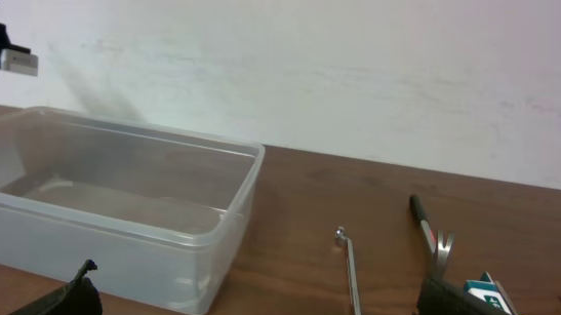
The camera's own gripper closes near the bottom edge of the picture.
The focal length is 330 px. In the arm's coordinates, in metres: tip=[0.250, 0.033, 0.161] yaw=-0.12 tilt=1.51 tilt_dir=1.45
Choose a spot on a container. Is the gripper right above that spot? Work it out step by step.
Container: pixel (79, 188)
Where the gripper would land: below the picture
Offset right in the picture ≈ -0.235 m
Offset up in the picture ≈ 0.328 m
Picture right, in the arm's axes = (cos(yaw), sin(yaw)) = (cos(-0.12), sin(-0.12)) = (0.993, -0.120)
Picture up, in the arm's axes = (-sin(yaw), cos(yaw)) = (0.120, 0.993)
Move = offset right × picture right + offset up × picture up = -0.235 × (0.993, -0.120) + 0.328 × (0.120, 0.993) = (-0.194, 0.354) m
Goal = tip + move = (0.250, 0.033) + (-0.194, 0.354) = (0.056, 0.387) m
Length of the move = √((-0.194)² + 0.354²) = 0.404 m
Lined up (within 0.02 m)? 0.404 ≥ 0.02, so no
